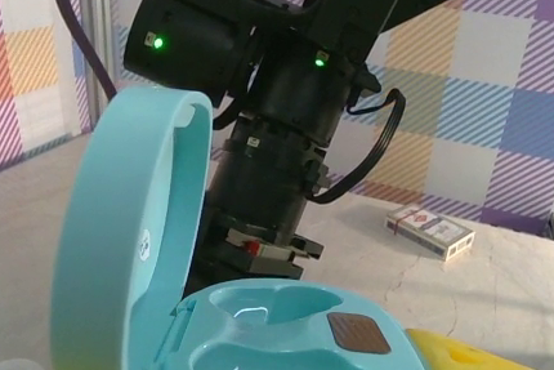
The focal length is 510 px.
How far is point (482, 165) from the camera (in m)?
0.715
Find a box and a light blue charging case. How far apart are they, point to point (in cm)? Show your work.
Box: pixel (414, 222), depth ≈ 60.6 cm
Light blue charging case: pixel (218, 347), depth ≈ 7.1 cm
Gap in the image plane ≈ 16.2 cm
Depth gap = 60.6 - 7.1 = 53.5 cm
Distance = √(gap in the image plane² + depth gap²) = √(16.2² + 53.5²) = 55.9 cm
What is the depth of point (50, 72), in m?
0.772
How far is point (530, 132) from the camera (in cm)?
67.8
